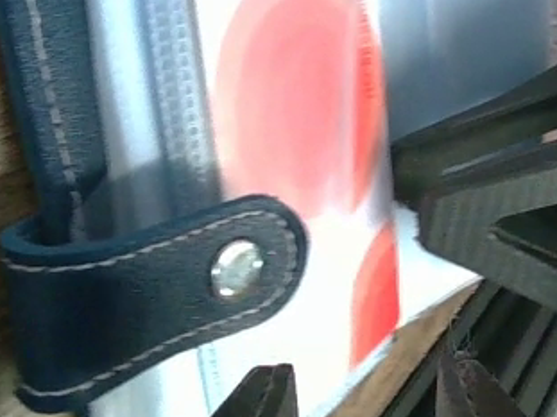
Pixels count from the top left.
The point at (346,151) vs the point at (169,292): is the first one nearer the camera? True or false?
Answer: False.
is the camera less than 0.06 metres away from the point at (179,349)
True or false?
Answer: False.
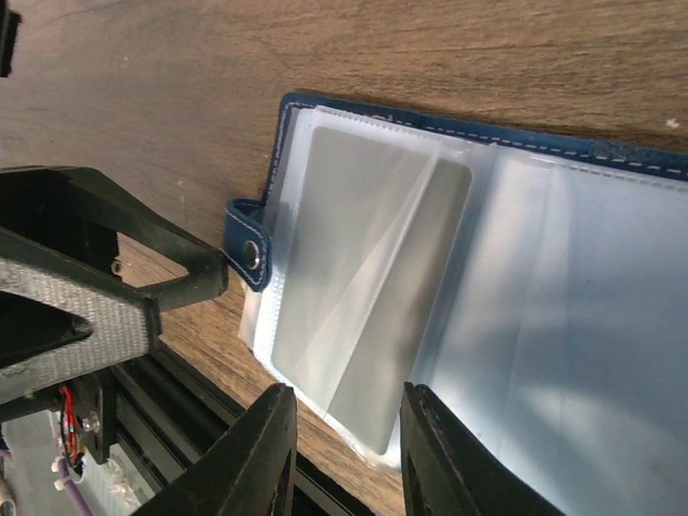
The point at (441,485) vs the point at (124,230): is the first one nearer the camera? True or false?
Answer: True.
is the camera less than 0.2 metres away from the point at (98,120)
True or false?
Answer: False.
